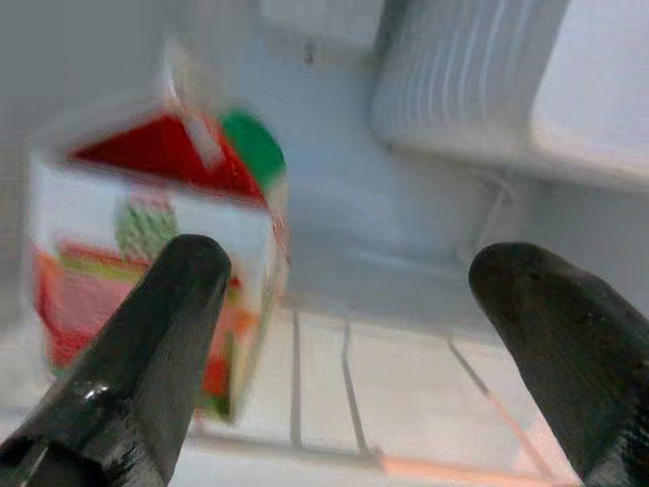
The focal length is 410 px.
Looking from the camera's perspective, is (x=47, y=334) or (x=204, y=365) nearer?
(x=204, y=365)

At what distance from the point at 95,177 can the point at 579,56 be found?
0.120m

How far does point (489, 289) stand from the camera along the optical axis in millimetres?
96

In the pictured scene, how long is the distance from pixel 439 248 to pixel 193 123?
283mm

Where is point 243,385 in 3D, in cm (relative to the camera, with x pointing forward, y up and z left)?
(12.9, -4.7, 2.5)

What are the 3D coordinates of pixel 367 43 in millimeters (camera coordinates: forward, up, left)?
(293, 141, -32)

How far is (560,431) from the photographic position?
75 millimetres

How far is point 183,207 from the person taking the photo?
108 mm

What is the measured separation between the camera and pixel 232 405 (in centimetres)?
12.7

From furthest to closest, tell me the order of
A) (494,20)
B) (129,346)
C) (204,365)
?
(494,20) > (204,365) > (129,346)

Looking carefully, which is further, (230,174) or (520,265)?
(230,174)

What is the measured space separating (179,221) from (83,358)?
52 millimetres

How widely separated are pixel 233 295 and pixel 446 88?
0.391 feet

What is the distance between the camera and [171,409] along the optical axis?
0.068 meters

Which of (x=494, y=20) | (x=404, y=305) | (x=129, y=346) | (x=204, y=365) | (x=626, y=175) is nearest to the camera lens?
(x=129, y=346)

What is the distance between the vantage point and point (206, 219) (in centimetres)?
10.9

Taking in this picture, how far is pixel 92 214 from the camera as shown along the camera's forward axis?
0.351 feet

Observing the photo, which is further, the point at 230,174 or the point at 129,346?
the point at 230,174

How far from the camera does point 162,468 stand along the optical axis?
0.069 m

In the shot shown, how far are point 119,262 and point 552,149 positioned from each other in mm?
117

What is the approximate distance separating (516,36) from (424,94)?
8.5cm

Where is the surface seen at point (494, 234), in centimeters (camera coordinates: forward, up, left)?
(35.1, 0.3, -14.8)

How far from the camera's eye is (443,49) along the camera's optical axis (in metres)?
0.176
